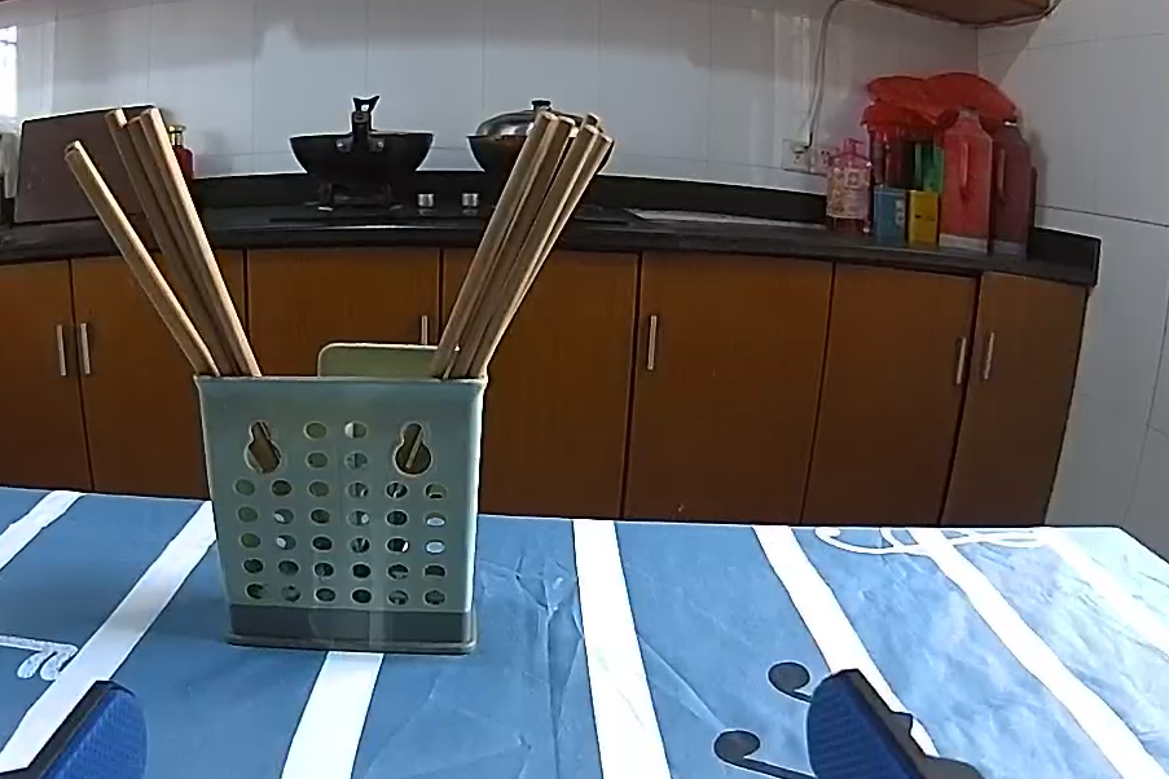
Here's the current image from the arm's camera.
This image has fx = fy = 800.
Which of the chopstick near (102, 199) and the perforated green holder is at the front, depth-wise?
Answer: The chopstick.
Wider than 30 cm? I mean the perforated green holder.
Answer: No.
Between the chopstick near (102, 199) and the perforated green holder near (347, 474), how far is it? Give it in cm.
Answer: 17 cm.
